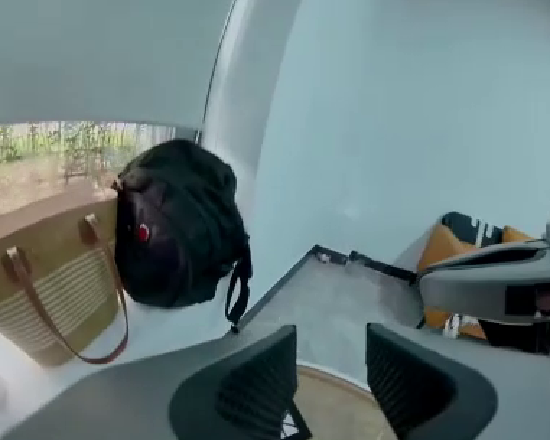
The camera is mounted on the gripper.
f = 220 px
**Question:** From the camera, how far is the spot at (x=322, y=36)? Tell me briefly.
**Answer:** 60.6 centimeters or so.

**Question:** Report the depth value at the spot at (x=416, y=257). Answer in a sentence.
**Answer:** It's about 136.2 centimeters away.

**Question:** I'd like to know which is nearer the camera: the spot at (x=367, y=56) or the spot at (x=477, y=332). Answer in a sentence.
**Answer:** The spot at (x=477, y=332) is closer.

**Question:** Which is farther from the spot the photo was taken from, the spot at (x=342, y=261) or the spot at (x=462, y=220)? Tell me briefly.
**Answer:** Looks like the spot at (x=342, y=261).

